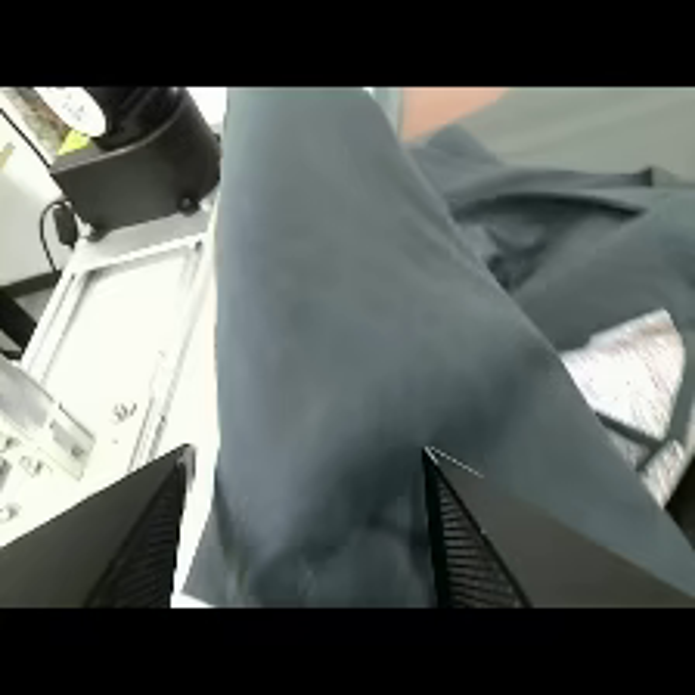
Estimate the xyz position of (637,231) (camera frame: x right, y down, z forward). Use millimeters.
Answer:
(182, -83, 388)

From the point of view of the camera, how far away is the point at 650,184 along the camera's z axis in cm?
43.9

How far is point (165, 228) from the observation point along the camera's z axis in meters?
0.641

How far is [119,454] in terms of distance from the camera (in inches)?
18.97

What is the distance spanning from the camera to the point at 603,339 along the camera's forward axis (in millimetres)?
373

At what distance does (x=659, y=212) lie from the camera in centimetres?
38.9

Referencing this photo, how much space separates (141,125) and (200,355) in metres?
0.213

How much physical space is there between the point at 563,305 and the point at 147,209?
1.313 ft

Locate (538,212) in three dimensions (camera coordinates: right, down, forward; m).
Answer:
(0.147, -0.107, 0.444)

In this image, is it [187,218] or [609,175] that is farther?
[187,218]

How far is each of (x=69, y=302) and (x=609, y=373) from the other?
473 millimetres

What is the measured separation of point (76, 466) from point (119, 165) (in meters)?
0.279

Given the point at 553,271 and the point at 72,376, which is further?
the point at 72,376

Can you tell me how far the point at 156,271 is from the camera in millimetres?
622

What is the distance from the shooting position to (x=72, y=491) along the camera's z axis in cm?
48.0

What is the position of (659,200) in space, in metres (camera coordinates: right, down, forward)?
(0.200, -0.103, 0.401)

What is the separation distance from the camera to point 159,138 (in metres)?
0.599

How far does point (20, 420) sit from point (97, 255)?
0.266m

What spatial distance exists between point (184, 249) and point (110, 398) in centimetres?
16.3

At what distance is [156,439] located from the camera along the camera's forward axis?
486 millimetres

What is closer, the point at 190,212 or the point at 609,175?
the point at 609,175
